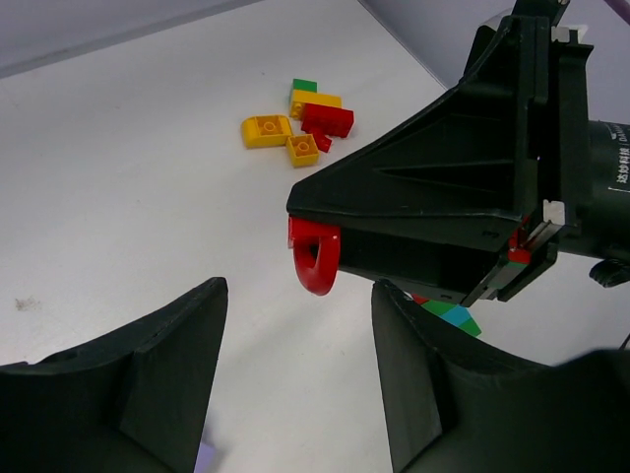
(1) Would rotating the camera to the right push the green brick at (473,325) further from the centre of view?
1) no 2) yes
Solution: 1
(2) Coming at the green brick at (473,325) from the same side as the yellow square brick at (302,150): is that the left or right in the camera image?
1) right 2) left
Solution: 2
